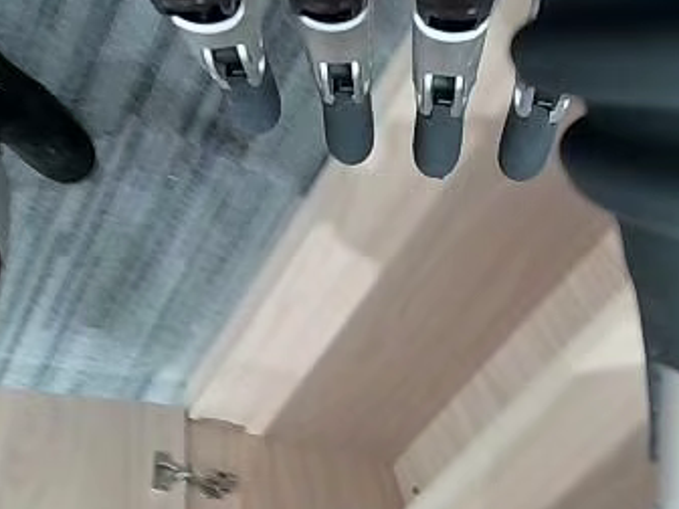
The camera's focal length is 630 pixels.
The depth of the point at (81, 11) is 592 mm.
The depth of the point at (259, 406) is 799 mm.
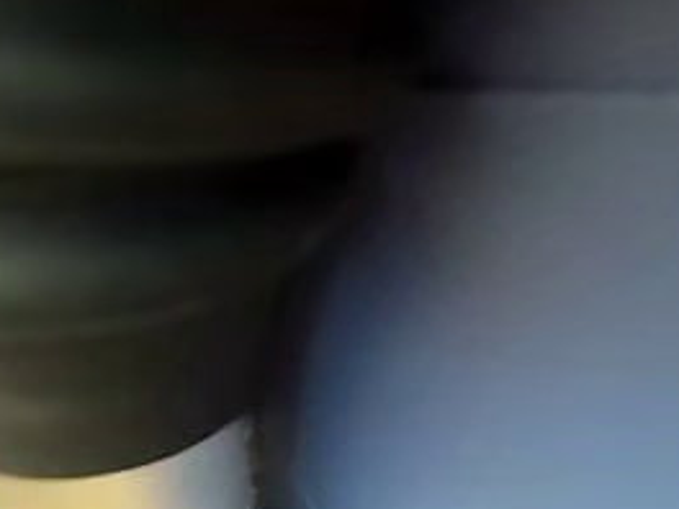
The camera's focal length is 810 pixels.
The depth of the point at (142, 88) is 67 mm.
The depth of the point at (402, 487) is 104 mm.
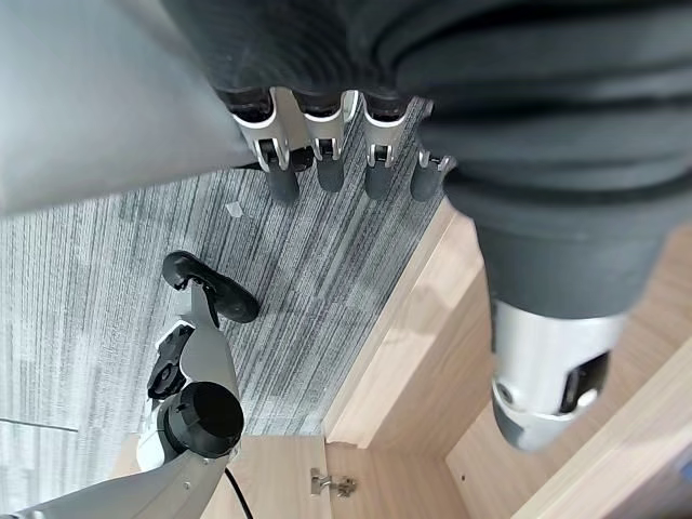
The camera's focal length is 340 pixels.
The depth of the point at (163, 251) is 575 mm.
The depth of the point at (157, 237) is 562 mm.
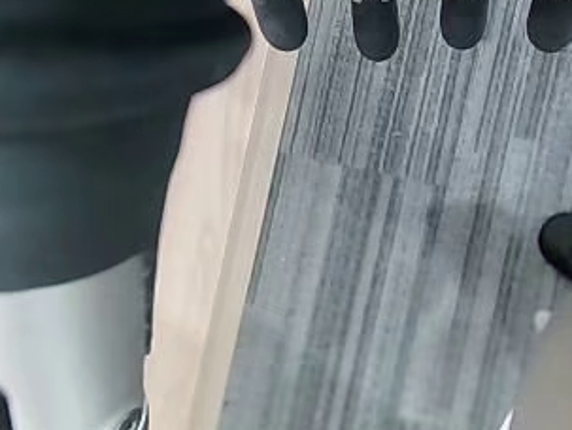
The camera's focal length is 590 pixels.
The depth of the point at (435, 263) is 615 mm.
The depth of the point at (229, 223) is 633 mm.
